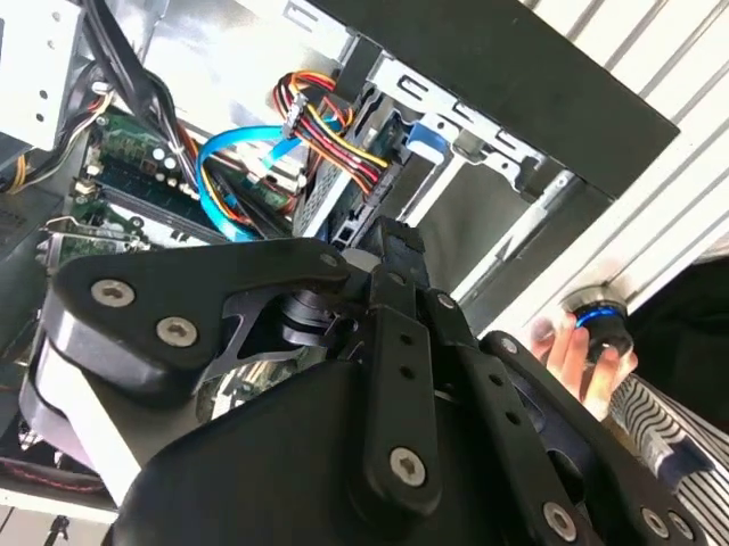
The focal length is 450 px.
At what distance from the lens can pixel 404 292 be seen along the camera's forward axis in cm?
12.1

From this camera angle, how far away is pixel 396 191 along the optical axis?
214mm

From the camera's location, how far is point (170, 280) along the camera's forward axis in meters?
0.08

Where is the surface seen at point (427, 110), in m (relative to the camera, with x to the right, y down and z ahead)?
(0.025, -0.062, 0.175)

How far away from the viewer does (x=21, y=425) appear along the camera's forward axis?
34.7cm

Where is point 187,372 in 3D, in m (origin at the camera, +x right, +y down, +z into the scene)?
(-0.026, 0.015, 0.068)

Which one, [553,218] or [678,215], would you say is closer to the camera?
[553,218]

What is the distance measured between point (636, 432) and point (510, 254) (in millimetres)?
669

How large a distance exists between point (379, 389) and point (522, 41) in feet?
0.46

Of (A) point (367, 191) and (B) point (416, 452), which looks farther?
(A) point (367, 191)

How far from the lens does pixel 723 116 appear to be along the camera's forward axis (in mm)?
361

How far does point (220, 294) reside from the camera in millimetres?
84

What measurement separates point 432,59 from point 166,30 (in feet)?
0.76

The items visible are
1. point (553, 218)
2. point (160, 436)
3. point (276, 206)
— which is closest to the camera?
point (160, 436)

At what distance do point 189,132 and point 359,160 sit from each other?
0.20m

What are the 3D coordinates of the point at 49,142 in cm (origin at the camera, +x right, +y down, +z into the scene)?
(-12.8, -5.3, 18.3)

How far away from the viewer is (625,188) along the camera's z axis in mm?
190

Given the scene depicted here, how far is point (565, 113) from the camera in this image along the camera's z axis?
0.561 feet

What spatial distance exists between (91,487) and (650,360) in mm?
793

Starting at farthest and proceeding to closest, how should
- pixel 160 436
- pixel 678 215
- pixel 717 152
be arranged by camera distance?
1. pixel 678 215
2. pixel 717 152
3. pixel 160 436

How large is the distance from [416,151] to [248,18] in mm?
191

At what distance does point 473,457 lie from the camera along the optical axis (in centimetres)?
8.0

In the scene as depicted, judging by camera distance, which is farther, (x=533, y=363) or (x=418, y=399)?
(x=533, y=363)
